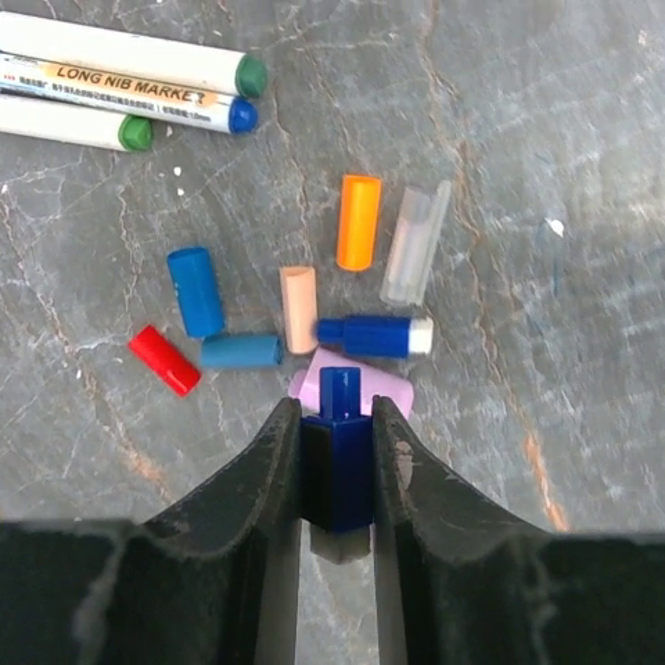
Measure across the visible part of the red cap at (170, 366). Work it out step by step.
Physical size: about 3.0 cm
Edges: (137, 333), (192, 388)
Size in pixels = sqrt((192 - 137)^2 + (388 - 333)^2) = 78 px
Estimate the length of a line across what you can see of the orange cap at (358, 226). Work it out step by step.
Physical size: about 3.2 cm
Edges: (355, 272), (363, 175)
Size in pixels = sqrt((363 - 355)^2 + (272 - 175)^2) = 97 px
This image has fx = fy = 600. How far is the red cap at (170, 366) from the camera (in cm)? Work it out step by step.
Distance = focal length * physical size / size in pixels = 600 * 3.0 / 78 = 23.1 cm
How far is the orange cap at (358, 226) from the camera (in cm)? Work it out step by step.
Distance = focal length * physical size / size in pixels = 600 * 3.2 / 97 = 19.8 cm
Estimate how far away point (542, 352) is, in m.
0.215
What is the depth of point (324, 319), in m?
0.224
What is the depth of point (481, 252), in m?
0.205
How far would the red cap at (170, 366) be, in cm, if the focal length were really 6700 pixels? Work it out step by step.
Distance = focal length * physical size / size in pixels = 6700 * 3.0 / 78 = 257.7 cm
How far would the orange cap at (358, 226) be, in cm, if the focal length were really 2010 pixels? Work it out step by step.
Distance = focal length * physical size / size in pixels = 2010 * 3.2 / 97 = 66.3 cm
